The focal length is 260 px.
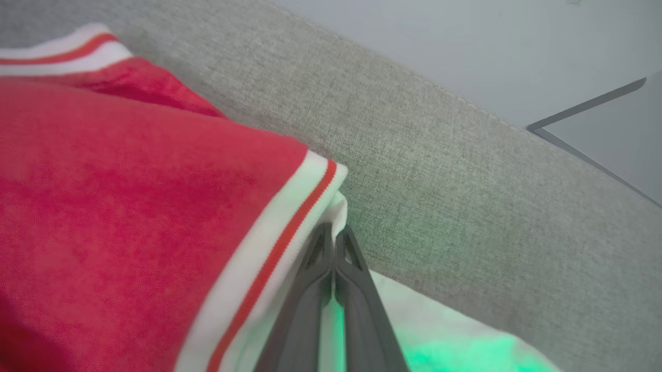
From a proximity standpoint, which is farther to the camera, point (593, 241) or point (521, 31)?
point (521, 31)

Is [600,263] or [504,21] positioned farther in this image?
[504,21]

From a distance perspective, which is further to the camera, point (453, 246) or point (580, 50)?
point (580, 50)

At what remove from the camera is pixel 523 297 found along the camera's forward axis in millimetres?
119

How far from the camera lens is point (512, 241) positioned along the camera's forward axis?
12.5 cm

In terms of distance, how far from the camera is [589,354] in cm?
11.9

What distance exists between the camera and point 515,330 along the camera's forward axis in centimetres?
11.6

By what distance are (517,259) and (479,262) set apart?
0.85 inches

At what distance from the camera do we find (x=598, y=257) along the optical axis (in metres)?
0.131

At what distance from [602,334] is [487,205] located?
0.294 ft

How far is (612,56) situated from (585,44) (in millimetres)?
27

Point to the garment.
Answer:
(129,206)

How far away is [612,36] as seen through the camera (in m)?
0.190

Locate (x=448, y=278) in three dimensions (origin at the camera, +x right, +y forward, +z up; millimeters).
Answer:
(54, 115, -42)

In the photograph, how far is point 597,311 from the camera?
124mm

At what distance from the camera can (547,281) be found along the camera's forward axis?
0.403ft

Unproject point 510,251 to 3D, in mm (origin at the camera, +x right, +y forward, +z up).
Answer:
(88, 124, -32)
